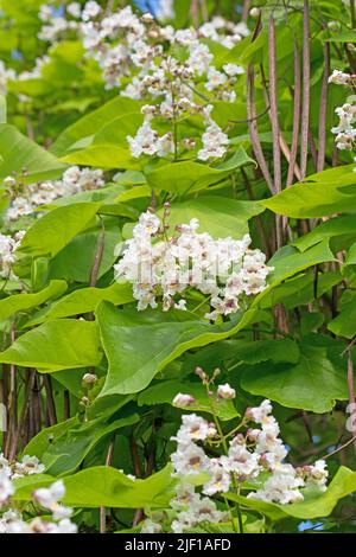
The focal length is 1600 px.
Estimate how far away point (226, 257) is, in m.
2.376
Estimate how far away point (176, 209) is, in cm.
259.0
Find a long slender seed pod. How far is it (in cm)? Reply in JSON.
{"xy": [323, 110], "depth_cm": 259.4}
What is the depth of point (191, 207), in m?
2.591
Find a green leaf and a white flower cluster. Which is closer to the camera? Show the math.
Green leaf: at (106, 488), depth ≈ 210.9 cm
White flower cluster: at (154, 68), depth ≈ 287.0 cm
Depths: 210.9 < 287.0
Closer: green leaf
